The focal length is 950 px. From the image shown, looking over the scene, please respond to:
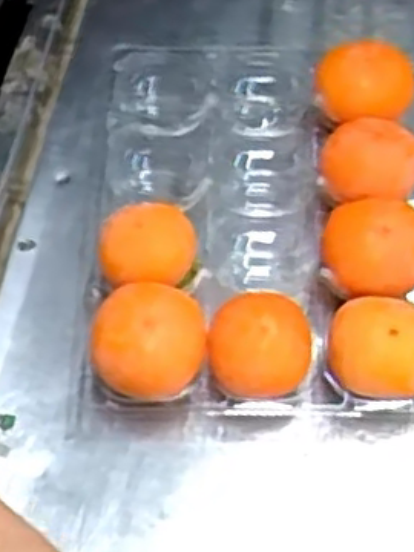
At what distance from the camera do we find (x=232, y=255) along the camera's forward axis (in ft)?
1.61

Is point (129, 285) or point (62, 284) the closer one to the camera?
point (129, 285)

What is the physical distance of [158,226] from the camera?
0.45m

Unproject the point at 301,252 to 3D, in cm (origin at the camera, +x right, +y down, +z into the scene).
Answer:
(4.8, -1.2, 48.8)

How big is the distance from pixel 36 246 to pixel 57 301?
1.50 inches

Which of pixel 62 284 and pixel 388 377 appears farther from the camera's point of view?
pixel 62 284

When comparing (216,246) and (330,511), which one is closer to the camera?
(330,511)

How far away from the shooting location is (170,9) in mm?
590

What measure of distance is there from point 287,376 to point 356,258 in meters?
0.07

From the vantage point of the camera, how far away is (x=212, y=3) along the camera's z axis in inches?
23.06

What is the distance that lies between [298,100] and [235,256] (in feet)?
0.32

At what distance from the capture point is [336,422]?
0.45 meters

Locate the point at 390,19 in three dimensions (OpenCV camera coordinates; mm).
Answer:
(113, -159, 602)

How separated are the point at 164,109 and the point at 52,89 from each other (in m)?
0.07

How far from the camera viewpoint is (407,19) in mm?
603

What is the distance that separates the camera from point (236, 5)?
1.913 ft

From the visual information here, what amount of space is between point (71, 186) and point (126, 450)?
154mm

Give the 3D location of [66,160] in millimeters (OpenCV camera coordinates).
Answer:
(-77, -63, 522)

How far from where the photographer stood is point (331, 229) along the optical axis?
46.7cm

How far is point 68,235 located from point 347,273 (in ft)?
0.48

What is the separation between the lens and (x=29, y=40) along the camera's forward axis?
1.769 feet
